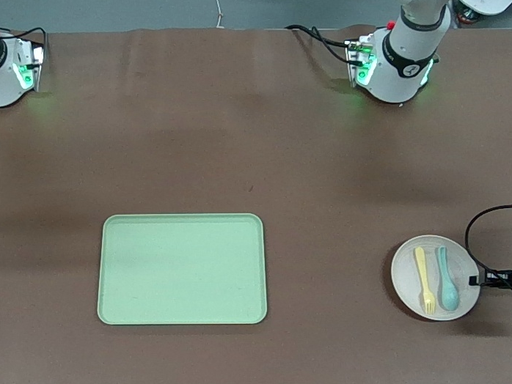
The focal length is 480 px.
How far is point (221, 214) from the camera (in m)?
1.17
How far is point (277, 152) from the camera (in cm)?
124.0
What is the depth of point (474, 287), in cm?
108.4
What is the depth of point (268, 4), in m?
2.48
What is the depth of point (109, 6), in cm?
255.4
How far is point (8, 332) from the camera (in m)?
1.09
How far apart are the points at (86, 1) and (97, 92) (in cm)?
156.2
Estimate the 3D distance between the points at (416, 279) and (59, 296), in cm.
82.1
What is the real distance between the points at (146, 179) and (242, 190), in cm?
24.4
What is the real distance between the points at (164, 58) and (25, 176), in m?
0.50
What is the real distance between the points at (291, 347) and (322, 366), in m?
0.07
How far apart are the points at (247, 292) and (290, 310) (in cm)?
10.5
